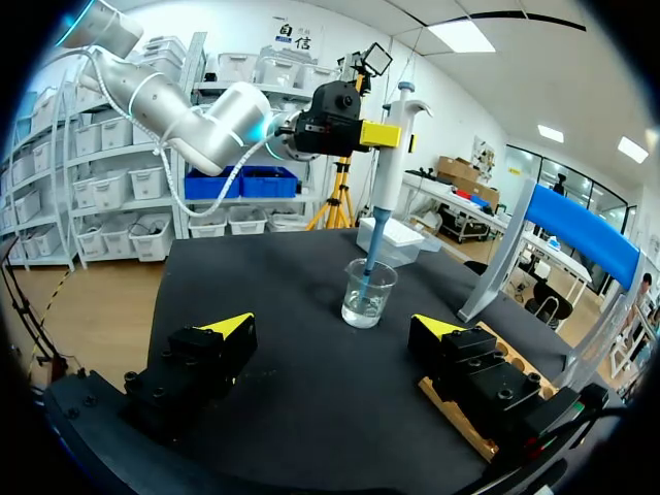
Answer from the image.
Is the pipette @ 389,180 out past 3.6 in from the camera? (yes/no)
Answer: yes
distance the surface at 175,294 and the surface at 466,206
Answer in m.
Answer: Close to 2.056 m.
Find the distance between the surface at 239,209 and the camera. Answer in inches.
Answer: Around 71.6 in.
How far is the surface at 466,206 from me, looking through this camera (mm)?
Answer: The depth is 1685 mm.
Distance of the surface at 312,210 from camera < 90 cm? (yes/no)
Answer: no
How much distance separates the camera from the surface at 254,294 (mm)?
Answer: Approximately 314 mm.
